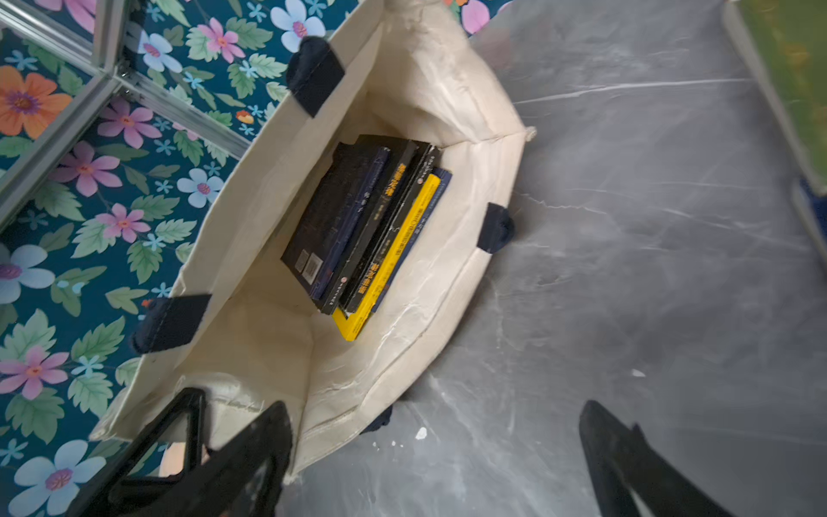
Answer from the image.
**Question:** Which way, and how far, should the hand shift sideways to be centered on the yellow book near column 351, row 324, in millimeters?
**Answer:** Left by 88 millimetres.

**Question:** how much to nudge the hand left or right for the dark blue book near column 440, row 173
(Unit: millimeters)
**Answer:** Right by 13 millimetres.

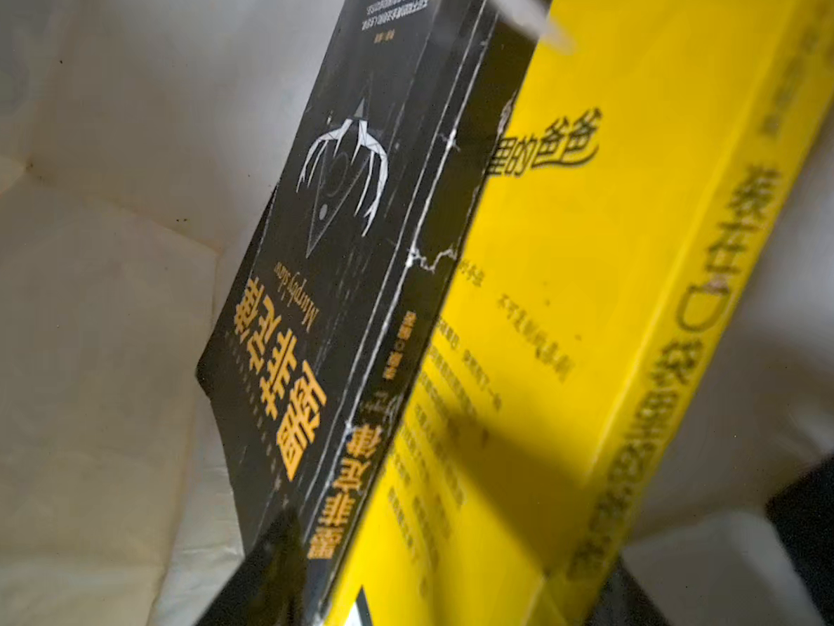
**Question:** Which way, and how far, should the hand shift sideways to be centered on the yellow book near column 649, row 156, in millimeters?
**Answer:** Right by 34 millimetres.

**Question:** how much to nudge the hand left or right for the dark book near column 307, row 367
(Unit: millimeters)
**Answer:** Left by 31 millimetres.

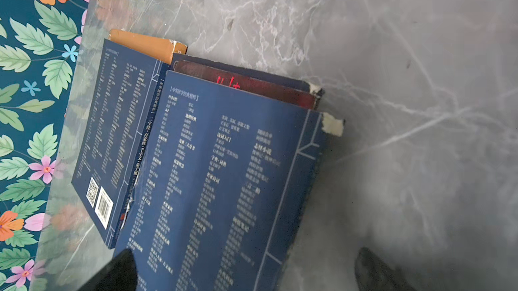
**Question:** Which way, and how far, should the hand shift sideways to be centered on the brown book near column 237, row 81, in millimeters?
**Answer:** Left by 3 millimetres.

**Question:** how much to nudge the hand left or right for the navy book near column 130, row 81
(Unit: millimeters)
**Answer:** Left by 114 millimetres.

